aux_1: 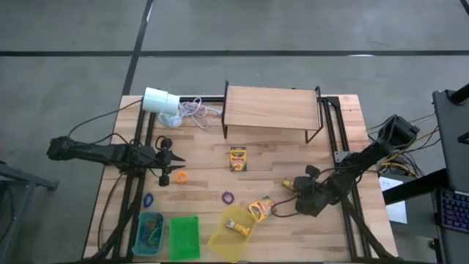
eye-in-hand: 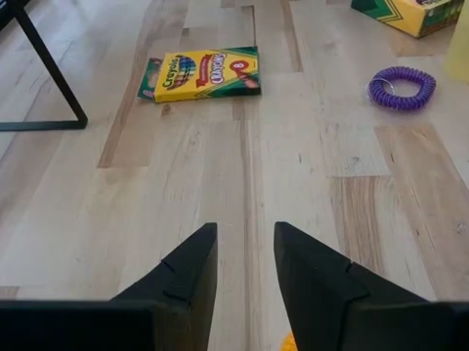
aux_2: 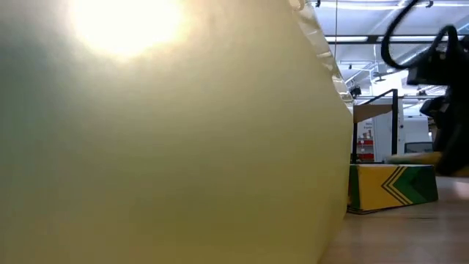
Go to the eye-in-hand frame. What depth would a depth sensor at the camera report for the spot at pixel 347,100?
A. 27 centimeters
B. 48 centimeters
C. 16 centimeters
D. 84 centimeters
A
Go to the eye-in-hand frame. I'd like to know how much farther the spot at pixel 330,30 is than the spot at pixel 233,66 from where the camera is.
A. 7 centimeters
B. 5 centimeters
B
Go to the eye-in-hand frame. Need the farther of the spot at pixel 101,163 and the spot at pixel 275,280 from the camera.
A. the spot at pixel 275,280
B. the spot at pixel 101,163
B
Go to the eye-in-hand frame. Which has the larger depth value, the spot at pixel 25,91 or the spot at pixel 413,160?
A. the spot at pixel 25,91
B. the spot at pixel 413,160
A
